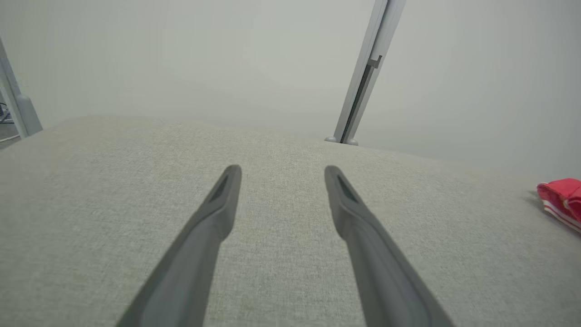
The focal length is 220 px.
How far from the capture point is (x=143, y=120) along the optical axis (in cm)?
39.4

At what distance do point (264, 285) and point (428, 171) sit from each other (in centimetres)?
33.4

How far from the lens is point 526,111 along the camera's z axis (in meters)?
0.68

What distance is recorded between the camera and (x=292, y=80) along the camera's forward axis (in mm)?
640

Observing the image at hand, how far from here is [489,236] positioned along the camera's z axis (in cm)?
25.4

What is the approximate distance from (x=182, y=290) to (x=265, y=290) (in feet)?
0.43

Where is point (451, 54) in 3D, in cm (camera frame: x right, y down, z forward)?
(45.6, -28.5, 60.4)

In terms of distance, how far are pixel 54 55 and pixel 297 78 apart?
69.4cm

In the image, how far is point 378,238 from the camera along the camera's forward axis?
0.214 feet

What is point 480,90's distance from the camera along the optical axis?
2.135ft

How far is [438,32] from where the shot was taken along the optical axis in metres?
0.58

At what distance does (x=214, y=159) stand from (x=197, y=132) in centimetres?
9.9

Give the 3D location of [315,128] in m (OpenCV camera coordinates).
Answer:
(0.086, -0.091, 0.719)

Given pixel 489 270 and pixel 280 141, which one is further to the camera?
pixel 280 141

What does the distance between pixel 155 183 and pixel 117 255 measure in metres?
0.09

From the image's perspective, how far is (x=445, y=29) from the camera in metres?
0.57

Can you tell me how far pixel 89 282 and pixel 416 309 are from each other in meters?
0.21

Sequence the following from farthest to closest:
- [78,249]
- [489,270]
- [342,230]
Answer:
[489,270] → [78,249] → [342,230]

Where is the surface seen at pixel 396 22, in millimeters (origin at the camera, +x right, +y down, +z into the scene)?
(279, -350, 567)

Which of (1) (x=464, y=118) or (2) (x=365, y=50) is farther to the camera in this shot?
(1) (x=464, y=118)

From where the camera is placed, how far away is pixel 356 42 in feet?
1.94

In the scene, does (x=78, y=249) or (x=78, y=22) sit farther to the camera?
(x=78, y=22)

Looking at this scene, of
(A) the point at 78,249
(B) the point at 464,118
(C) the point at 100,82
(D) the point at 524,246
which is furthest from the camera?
(B) the point at 464,118
